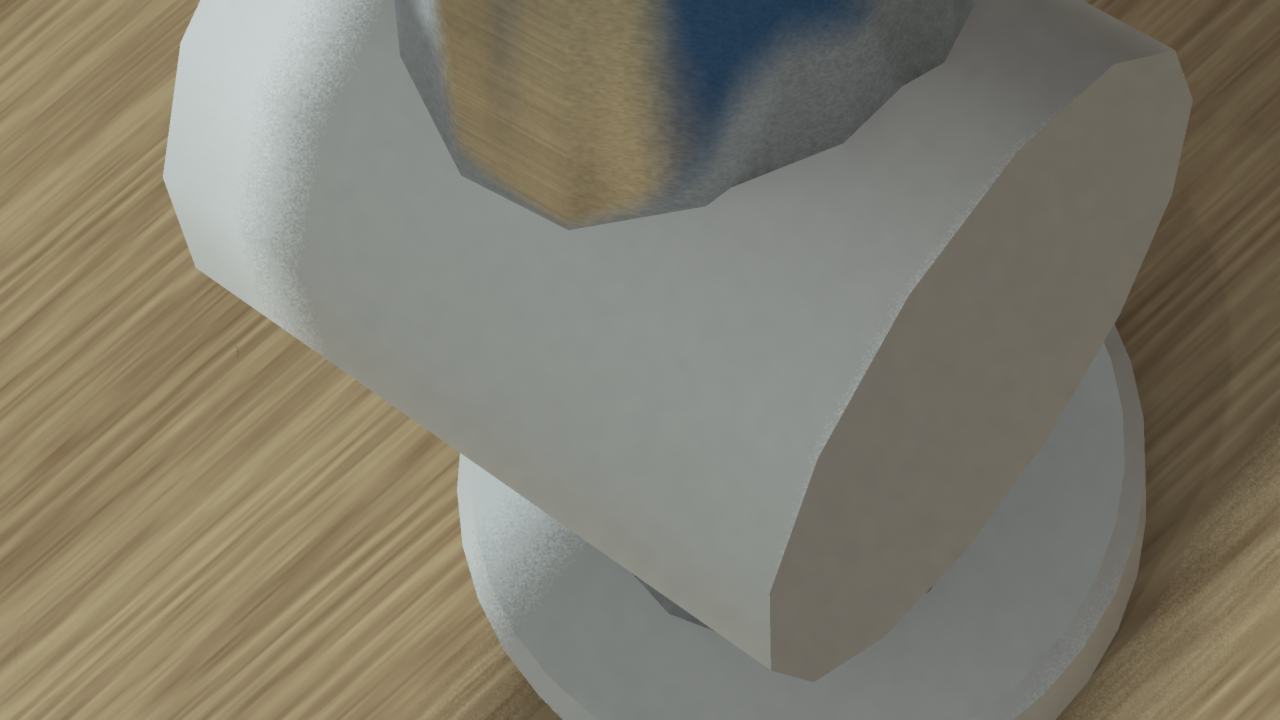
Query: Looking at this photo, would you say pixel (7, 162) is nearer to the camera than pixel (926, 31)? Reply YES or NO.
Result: NO.
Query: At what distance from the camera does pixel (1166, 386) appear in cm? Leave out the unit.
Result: 51.3
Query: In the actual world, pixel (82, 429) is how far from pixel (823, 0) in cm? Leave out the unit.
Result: 31.7
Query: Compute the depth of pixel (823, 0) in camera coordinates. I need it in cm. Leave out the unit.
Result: 29.1
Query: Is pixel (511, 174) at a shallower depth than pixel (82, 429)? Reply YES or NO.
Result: YES.
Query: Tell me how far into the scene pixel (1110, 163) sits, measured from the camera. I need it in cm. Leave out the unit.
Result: 34.7
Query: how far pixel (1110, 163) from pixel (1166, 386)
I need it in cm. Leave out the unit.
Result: 17.6
